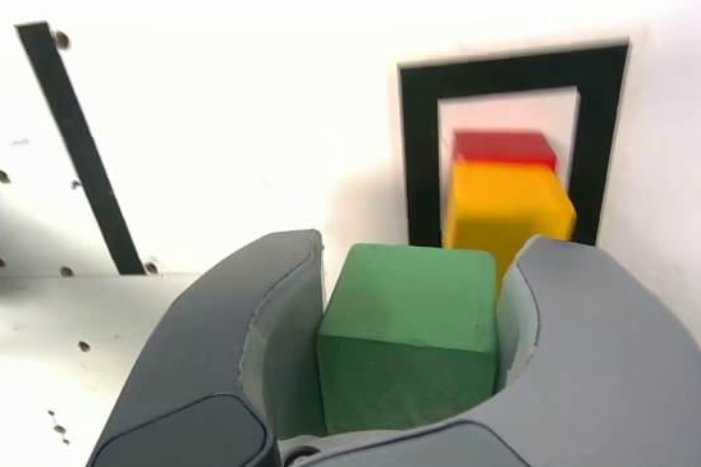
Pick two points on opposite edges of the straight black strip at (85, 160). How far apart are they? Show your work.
True span ≈ 14.8 cm
Edge pixels: (30, 23), (131, 274)
Span in the image = √((131 − 30)² + (274 − 23)²) = 271 px
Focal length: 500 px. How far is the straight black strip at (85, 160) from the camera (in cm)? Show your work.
Distance from the camera = focal length × true span / span in the image = 500 × 14.8 / 271 = 27.3 cm
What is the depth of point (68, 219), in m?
0.311
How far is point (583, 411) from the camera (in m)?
0.062
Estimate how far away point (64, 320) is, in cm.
36.2
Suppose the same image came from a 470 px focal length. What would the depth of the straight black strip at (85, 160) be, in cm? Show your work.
Distance from the camera = focal length × true span / span in the image = 470 × 14.8 / 271 = 25.7 cm
